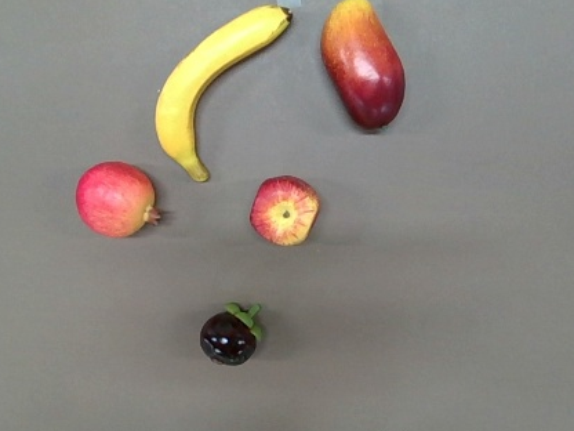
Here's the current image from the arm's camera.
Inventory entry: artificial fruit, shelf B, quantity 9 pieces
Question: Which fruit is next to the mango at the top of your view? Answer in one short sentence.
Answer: The banana is next to the mango.

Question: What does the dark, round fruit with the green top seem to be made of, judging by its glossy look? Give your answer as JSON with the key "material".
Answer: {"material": "plastic"}

Question: Is the spot at pixel 287,420 less than 83 cm from the camera? Write 1 for yes and 0 for no.
Answer: 1

Question: If you stretched a string from the apple at 284,210 straight to the mangosteen at 228,337, how long would it be in centimeters? Answer in a sentence.
Answer: The distance of the apple at 284,210 from the mangosteen at 228,337 is about 15.0 cm.

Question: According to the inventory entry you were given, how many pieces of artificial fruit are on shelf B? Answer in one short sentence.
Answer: There are 9 pieces of artificial fruit on shelf B.

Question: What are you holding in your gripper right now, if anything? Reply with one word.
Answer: Nothing

Question: From the viewpoint of this shot, is the spot at pixel 380,96 under 90 cm away? Write 1 for yes and 0 for no.
Answer: 1

